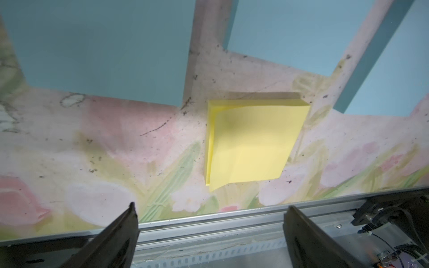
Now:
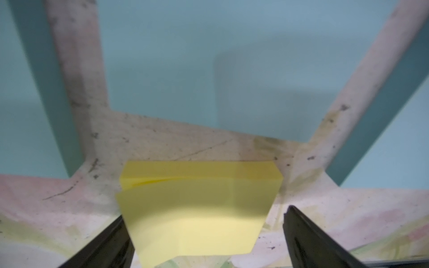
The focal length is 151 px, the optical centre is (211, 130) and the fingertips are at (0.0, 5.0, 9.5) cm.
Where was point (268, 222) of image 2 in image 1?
[290, 155]
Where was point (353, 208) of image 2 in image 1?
[347, 141]
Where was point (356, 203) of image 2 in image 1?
[349, 136]
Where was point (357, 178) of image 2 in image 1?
[354, 106]
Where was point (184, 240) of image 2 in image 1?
[236, 167]
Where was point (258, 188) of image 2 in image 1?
[295, 114]
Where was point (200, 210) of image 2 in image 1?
[255, 135]
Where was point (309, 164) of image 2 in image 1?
[324, 102]
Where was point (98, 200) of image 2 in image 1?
[179, 136]
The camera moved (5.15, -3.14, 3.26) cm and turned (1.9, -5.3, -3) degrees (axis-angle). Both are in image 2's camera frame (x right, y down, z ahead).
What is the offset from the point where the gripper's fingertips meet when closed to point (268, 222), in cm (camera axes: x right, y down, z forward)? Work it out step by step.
In image 1: (290, 155)
Lens distortion: small
With the camera's turn undone = (290, 155) rotated by (-1.9, 5.3, 3) degrees = (308, 166)
Shift in y = 166 − 222 = -56 px
Pixels from centre = 166 − 130 = 36 px
Depth = (focal length × move down − pixels from centre × move ahead) / shift = (151 × (-3.14) − 36 × 3.26) / (-56) = (-474.14 − 117.36) / (-56) = -591.5 / (-56) = 10.6 cm
Right of the camera ≈ 4.0 cm
Down from the camera ≈ 6.1 cm
Offset = (right, down, depth) − fingertips = (4.0, 6.1, 10.6) − (0.0, 5.0, 9.5) = (4.0, 1.1, 1.1) cm
Between the fingers? maybe
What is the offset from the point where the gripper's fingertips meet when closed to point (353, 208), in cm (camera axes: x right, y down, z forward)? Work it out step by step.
In image 1: (347, 141)
Lens distortion: small, but non-square pixels can throw off triangulation
Depth by eye ≈ 11.4 cm
Right of the camera ≈ 10.7 cm
Down from the camera ≈ 5.5 cm
Offset = (right, down, depth) − fingertips = (10.7, 5.5, 11.4) − (0.0, 5.0, 9.5) = (10.7, 0.5, 1.9) cm
Between the fingers? no
